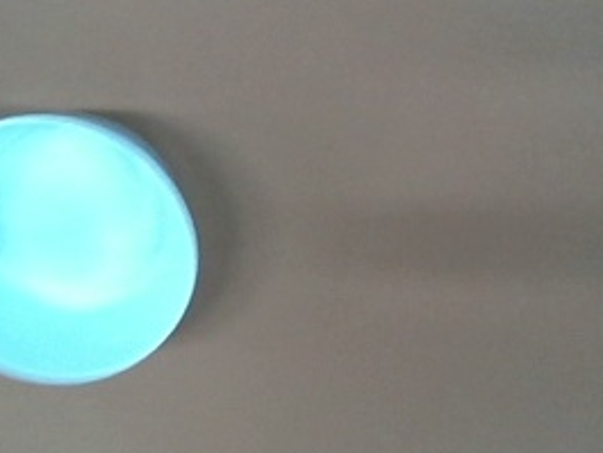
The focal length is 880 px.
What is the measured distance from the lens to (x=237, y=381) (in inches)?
17.16

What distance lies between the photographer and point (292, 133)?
0.39m

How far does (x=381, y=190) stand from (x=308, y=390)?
0.11 metres

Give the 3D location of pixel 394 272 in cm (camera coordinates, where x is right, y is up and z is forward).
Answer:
(4.4, -2.1, 41.4)

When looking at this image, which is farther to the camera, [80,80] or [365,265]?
[365,265]

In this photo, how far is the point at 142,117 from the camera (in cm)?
38.4

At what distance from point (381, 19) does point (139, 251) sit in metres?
0.15

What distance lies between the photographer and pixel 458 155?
15.47 inches

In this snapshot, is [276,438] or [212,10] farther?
[276,438]

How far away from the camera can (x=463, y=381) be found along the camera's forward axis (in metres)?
0.44

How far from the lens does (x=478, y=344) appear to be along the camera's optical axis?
43.0cm

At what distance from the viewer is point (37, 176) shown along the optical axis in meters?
0.39

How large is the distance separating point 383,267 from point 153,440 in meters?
0.15

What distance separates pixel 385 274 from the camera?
0.41 meters

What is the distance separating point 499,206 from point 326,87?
0.318 feet

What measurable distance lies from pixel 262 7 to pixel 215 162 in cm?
7.2

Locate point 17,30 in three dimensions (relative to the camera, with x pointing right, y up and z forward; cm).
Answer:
(-12.0, 8.3, 36.8)

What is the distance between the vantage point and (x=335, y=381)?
0.44m

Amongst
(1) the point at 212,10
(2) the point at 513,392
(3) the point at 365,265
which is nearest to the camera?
(1) the point at 212,10

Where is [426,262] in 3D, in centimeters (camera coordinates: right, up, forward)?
(5.8, -1.7, 41.3)

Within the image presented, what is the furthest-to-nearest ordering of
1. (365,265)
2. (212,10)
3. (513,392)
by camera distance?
(513,392) > (365,265) > (212,10)

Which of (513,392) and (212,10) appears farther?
(513,392)

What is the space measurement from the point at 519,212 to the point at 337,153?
8.9 cm
